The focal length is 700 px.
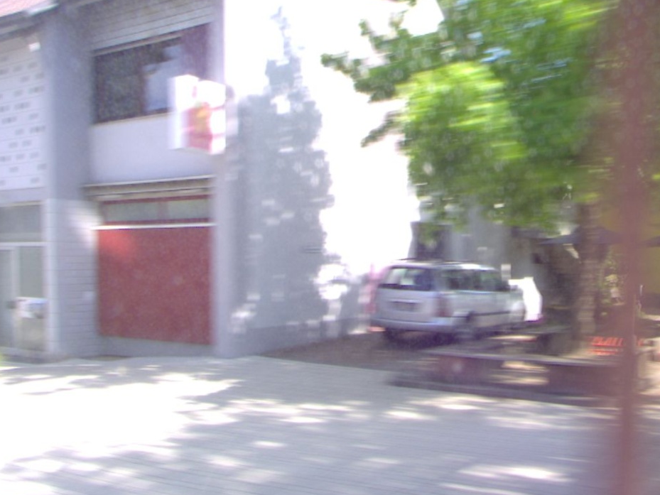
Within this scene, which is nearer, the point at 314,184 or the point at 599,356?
the point at 599,356

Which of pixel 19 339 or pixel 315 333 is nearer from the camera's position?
pixel 315 333

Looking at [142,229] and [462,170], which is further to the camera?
[142,229]

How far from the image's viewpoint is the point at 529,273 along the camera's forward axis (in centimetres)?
318

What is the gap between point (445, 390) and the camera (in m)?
8.04

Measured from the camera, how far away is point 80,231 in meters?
14.2

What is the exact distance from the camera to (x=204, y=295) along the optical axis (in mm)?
11716

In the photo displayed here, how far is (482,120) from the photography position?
327 centimetres

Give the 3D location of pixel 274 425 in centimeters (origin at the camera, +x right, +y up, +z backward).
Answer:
(-53, -170, -696)

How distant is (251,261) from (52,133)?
4.61 meters

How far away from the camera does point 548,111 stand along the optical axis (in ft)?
10.5

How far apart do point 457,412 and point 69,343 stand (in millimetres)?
9377

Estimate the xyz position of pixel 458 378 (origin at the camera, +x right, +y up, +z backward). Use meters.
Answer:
(1.63, -1.59, -8.63)

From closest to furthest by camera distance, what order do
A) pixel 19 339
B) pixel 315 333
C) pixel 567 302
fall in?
pixel 315 333 → pixel 19 339 → pixel 567 302

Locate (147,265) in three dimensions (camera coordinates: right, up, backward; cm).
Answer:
(-317, -33, -1300)

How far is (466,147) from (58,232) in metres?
8.96

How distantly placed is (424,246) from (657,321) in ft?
39.9

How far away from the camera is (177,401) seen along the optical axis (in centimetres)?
849

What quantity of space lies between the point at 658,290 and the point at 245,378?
19.8ft

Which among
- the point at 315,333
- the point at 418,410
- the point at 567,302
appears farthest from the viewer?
the point at 567,302

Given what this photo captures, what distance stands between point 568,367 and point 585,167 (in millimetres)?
2542

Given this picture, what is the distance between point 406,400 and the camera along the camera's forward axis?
7.72 meters

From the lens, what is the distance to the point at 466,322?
13221 millimetres
